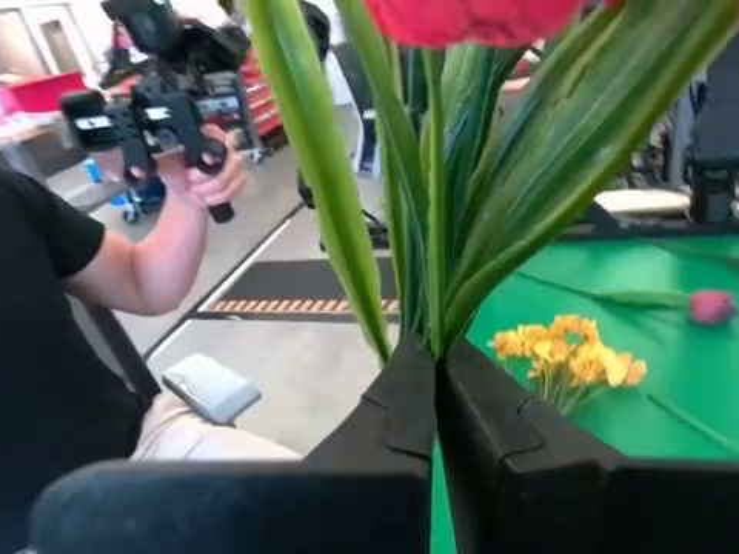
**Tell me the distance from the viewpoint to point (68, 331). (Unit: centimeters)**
I'd estimate 71 cm.

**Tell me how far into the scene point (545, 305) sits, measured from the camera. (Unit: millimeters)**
664 mm.

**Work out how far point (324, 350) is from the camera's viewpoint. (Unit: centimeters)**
Close to 209 cm.

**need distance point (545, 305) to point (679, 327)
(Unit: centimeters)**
Around 16 cm, point to point.

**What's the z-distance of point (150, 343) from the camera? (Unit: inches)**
97 in.

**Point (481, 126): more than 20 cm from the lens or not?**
no

